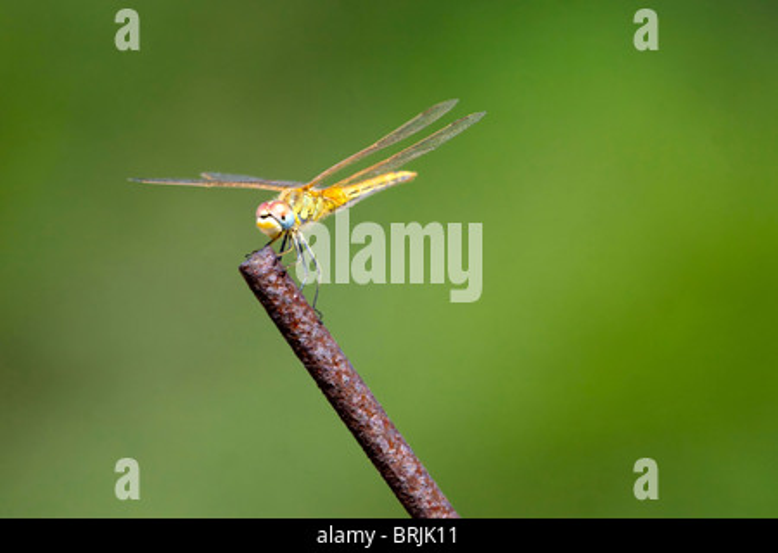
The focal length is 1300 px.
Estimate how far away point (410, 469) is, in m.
0.147
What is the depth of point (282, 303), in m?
0.150
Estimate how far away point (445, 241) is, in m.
0.325
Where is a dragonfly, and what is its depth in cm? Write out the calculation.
Location: (337, 192)
Opposite edges: (137, 182), (483, 116)
Size in the image = sqrt((483 - 137)**2 + (182 - 116)**2) = 352 px
Real size ~ 5.7 cm
Distance from the camera = focal length * real size / size in the image = 1300 * 5.7 / 352 = 21.1 cm
